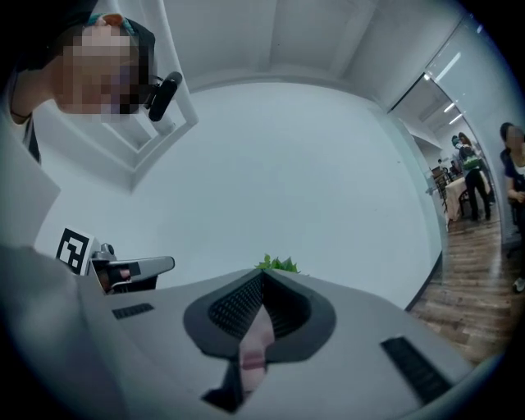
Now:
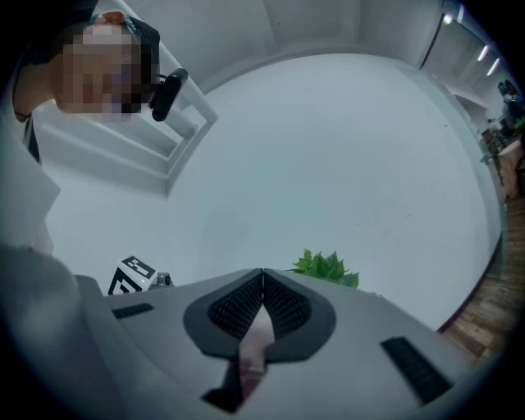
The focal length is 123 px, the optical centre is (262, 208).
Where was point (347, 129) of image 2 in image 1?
[310, 157]
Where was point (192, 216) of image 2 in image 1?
[157, 217]
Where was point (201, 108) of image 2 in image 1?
[184, 109]
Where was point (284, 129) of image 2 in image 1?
[257, 147]
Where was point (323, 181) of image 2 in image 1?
[284, 198]
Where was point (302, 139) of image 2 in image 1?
[271, 159]
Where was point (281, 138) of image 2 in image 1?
[254, 155]
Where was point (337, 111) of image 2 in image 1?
[305, 140]
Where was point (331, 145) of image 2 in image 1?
[295, 169]
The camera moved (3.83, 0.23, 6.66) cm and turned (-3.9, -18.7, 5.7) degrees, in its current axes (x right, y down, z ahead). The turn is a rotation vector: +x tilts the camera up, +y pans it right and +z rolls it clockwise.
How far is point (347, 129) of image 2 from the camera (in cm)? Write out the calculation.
In image 1: (310, 157)
Lens distortion: too large to triangulate
Depth by eye ≈ 47.8 cm
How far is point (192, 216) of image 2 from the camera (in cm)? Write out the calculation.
In image 1: (157, 217)
Lens distortion: too large to triangulate
Depth by eye ≈ 63.7 cm
